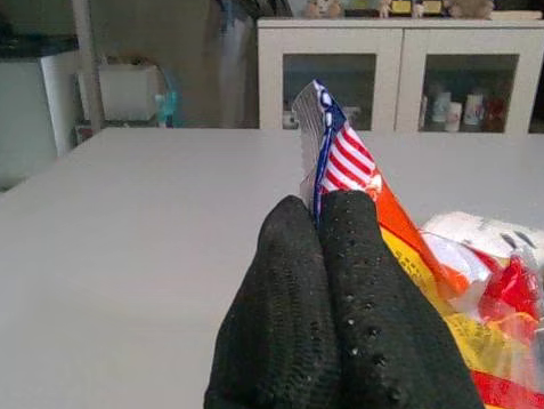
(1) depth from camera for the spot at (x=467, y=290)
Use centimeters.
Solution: 13.3
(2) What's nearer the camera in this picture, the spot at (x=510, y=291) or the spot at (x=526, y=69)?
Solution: spot at (x=510, y=291)
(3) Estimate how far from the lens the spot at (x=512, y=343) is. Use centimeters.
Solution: 13.0
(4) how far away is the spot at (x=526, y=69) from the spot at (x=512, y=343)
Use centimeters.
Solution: 118.8
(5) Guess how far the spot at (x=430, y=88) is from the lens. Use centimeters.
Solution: 118.5
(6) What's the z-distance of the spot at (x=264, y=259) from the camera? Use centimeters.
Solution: 7.6
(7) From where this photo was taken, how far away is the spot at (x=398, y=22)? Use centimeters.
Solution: 108.2
